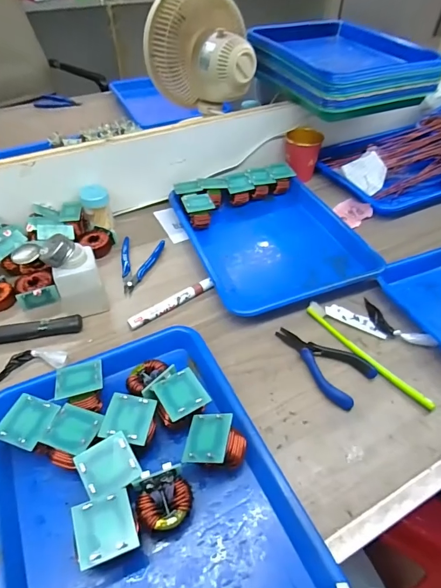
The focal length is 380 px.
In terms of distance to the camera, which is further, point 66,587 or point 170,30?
point 170,30

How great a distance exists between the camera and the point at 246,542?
33.9 cm

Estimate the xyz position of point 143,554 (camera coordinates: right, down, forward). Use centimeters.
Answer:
(-6.7, 22.6, 33.2)

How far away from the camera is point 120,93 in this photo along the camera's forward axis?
113.8cm

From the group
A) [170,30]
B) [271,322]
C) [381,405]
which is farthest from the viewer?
[170,30]

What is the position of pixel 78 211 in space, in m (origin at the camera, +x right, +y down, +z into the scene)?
(-0.230, -0.133, 0.621)

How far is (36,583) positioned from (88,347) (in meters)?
0.249

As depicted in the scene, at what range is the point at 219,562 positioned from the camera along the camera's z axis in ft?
1.079

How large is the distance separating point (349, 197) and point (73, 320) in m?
0.561

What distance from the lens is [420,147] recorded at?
838 mm

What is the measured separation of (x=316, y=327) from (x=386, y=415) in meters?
0.138

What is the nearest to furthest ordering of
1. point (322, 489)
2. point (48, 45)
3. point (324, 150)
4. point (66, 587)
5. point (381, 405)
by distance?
point (66, 587) < point (322, 489) < point (381, 405) < point (324, 150) < point (48, 45)

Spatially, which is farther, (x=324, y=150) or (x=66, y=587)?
(x=324, y=150)

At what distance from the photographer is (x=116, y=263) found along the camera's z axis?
60.0 centimetres

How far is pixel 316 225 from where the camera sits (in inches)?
26.31

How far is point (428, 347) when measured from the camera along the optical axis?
1.618 ft

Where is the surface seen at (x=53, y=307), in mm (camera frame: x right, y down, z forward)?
(-238, 19, 546)

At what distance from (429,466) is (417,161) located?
64.7 centimetres

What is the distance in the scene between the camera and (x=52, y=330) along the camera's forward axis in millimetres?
501

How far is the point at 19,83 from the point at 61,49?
0.286 metres

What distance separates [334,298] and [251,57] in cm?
47.8

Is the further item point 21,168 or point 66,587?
point 21,168

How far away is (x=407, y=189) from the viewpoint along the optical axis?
2.522ft
